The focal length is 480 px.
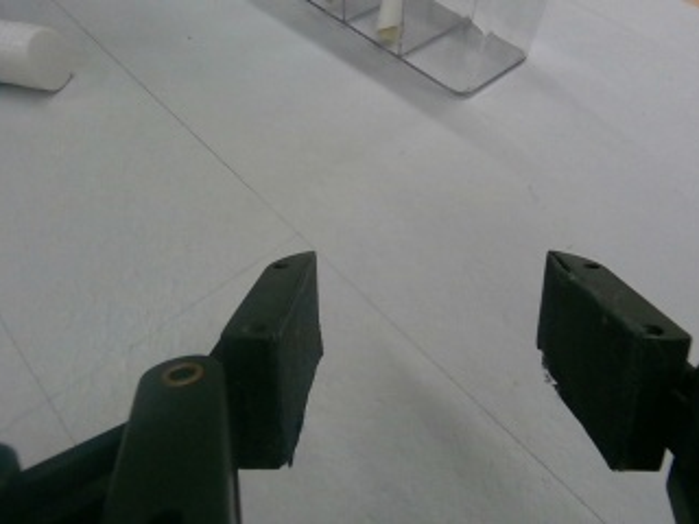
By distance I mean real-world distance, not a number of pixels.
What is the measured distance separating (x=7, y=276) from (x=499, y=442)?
0.172m

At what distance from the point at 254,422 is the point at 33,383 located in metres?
0.111

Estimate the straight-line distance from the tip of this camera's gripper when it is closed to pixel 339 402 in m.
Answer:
0.055

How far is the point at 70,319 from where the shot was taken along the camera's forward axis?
16.2 cm

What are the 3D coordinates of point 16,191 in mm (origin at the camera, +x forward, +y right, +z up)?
(192, -127, 27)

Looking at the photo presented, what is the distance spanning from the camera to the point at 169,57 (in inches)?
9.48

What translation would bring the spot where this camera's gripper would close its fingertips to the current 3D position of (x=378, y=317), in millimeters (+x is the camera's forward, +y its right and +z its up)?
(50, -8, -13)

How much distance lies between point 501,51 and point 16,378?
22.8 cm

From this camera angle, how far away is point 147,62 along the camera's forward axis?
9.38 inches

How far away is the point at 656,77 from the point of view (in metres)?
0.240

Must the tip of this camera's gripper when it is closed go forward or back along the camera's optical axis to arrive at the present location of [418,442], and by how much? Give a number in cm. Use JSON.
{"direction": "forward", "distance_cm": 2.8}

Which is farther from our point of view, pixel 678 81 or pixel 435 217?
pixel 678 81

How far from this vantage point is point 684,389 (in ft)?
0.215

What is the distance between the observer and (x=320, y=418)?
0.472ft

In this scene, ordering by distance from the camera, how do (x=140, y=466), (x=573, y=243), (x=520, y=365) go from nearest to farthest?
(x=140, y=466)
(x=520, y=365)
(x=573, y=243)

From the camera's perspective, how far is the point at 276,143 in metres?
0.208

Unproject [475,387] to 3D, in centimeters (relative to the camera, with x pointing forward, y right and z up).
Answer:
(14.9, 4.0, -4.0)

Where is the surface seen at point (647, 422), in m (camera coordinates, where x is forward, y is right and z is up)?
(0.068, 0.045, -0.024)

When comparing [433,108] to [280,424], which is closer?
[280,424]

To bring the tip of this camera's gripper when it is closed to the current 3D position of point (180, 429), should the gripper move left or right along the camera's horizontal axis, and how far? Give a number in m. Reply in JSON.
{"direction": "left", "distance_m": 0.038}

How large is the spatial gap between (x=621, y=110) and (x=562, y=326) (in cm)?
18.8

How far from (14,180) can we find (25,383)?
88mm

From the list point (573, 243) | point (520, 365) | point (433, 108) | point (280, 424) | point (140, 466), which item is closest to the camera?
point (140, 466)

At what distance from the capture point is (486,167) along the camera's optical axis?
20.1 centimetres

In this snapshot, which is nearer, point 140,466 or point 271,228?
point 140,466

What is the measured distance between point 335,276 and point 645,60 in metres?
0.219

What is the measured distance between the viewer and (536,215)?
7.37 inches
